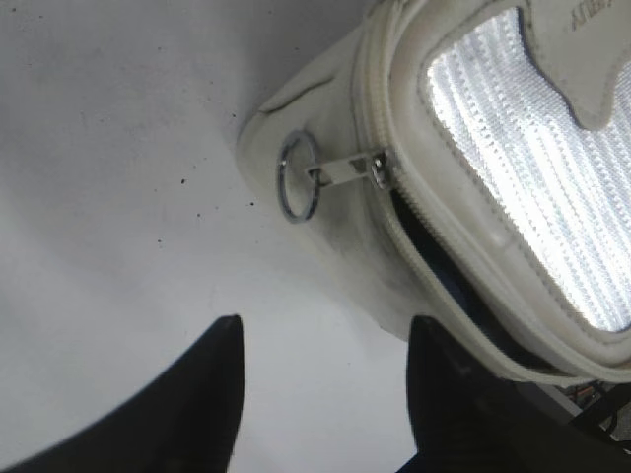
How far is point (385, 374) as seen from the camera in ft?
0.933

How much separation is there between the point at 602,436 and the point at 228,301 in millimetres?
486

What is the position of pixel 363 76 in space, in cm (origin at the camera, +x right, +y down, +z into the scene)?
(1.2, -3.6, 12.1)

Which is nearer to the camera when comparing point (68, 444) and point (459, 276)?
point (68, 444)

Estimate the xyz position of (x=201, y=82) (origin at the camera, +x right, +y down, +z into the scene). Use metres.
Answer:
(-0.056, -0.068, 0.241)

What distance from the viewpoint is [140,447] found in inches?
2.61

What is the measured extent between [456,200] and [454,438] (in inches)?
2.47

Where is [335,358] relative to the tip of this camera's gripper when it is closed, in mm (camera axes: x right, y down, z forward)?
(9, 42, 153)

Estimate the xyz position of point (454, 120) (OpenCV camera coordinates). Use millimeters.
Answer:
(37, -27, 130)

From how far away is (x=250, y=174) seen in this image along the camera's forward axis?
246mm

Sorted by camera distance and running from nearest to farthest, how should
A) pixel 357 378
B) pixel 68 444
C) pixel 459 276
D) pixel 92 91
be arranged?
pixel 68 444 → pixel 459 276 → pixel 92 91 → pixel 357 378

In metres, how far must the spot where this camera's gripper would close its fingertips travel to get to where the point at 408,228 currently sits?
0.041

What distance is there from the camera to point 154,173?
0.234 meters

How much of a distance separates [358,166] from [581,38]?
8.3cm

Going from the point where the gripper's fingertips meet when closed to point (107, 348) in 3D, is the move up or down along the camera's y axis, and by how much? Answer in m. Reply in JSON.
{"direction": "down", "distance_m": 0.025}

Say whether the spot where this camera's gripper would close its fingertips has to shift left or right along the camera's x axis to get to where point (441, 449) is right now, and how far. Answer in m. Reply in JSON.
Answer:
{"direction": "right", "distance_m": 0.021}

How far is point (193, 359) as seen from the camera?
0.094m

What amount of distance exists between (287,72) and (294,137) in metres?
0.117

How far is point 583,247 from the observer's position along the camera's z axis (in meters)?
0.149

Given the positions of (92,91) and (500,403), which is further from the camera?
(92,91)

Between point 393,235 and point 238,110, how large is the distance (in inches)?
5.70

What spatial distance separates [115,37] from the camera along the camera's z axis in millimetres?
226

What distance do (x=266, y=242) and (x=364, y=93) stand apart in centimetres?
14.7

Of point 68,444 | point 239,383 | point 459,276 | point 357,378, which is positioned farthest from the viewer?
point 357,378

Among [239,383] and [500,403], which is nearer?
[500,403]

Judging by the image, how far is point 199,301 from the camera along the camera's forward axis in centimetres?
24.4

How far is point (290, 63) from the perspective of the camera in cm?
25.7
